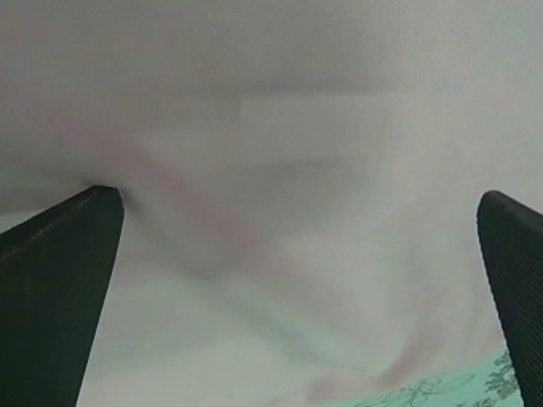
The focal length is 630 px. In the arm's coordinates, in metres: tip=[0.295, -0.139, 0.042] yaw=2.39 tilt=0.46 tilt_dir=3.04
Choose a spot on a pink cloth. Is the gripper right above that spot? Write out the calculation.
Pink cloth: at (307, 13)
Where the gripper would land: (260, 143)
Error right in the picture ≈ 0.013 m
Error up in the picture ≈ 0.036 m
Picture right, in the arm's axes = (cos(yaw), sin(yaw)) = (cos(2.39), sin(2.39)) = (-0.731, 0.683)
Picture up, in the arm's axes = (-sin(yaw), cos(yaw)) = (-0.683, -0.731)
Move = error right × picture right + error up × picture up = 0.013 × (-0.731, 0.683) + 0.036 × (-0.683, -0.731) = (-0.034, -0.017) m
Target = tip + move = (0.295, -0.139) + (-0.034, -0.017) = (0.261, -0.156) m
Length of the move = √((-0.034)² + (-0.017)²) = 0.038 m
Lined up (within 0.02 m)? 0.038 ≥ 0.02, so no
